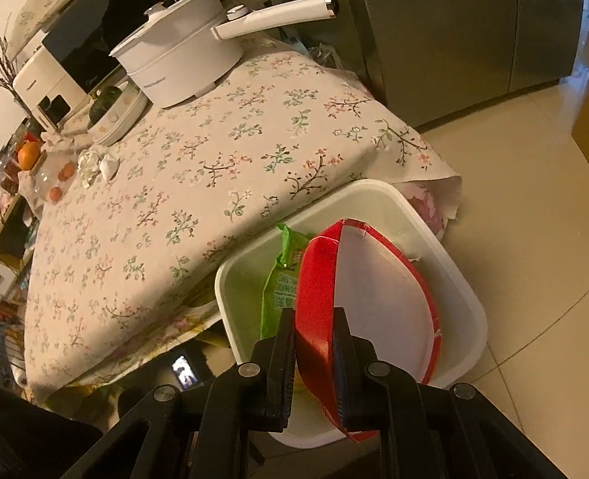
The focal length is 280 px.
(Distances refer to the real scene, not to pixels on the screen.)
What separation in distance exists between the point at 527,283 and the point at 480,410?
1.708ft

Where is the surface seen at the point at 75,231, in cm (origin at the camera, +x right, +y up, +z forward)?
(-42.9, 1.8, 42.2)

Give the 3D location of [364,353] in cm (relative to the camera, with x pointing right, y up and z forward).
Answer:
(2.4, -3.9, 8.8)

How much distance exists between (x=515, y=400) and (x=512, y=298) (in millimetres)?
196

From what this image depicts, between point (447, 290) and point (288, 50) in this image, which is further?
point (288, 50)

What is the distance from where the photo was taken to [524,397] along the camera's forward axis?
30.6cm

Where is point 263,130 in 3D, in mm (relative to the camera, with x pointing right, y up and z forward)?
(-38, 132, 320)

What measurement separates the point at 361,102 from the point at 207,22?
0.317 metres

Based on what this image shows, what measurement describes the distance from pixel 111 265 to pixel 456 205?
20.83 inches

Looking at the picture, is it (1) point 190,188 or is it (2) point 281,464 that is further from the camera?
(2) point 281,464

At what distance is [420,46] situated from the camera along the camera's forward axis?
399 millimetres

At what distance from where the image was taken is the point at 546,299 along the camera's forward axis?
36.1cm

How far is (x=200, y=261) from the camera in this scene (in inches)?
10.93

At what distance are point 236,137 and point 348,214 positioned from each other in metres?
0.172

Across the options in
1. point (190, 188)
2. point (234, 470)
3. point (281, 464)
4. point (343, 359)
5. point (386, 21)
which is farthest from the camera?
point (281, 464)

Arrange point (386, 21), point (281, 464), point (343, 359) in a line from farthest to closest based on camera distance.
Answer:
1. point (281, 464)
2. point (386, 21)
3. point (343, 359)

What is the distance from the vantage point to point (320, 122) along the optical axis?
0.291m

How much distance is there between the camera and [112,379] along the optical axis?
1.269ft

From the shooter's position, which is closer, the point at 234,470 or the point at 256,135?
the point at 234,470

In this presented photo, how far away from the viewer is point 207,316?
1.282 feet

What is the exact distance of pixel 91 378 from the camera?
34.2 centimetres

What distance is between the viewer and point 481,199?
0.497 meters

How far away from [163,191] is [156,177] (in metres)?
0.046
